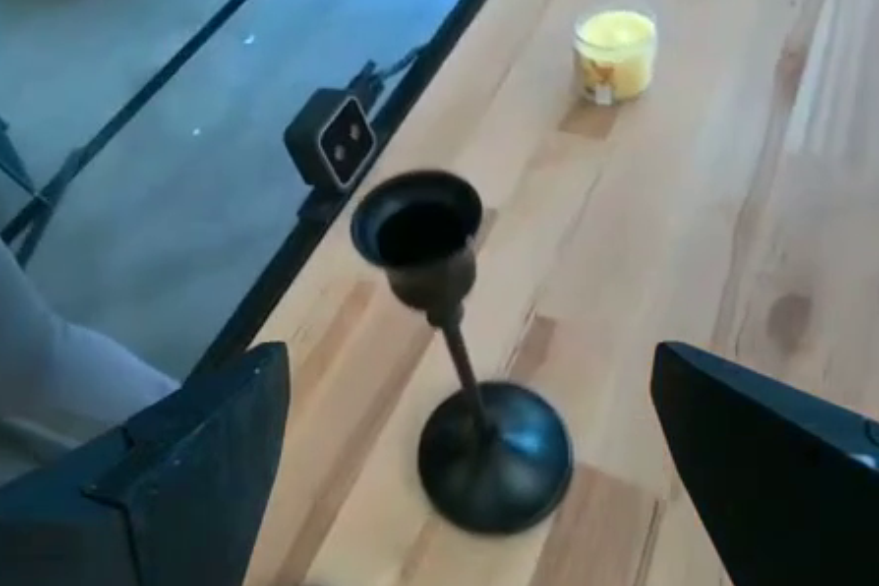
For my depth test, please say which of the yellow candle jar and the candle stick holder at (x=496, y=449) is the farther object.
yellow candle jar
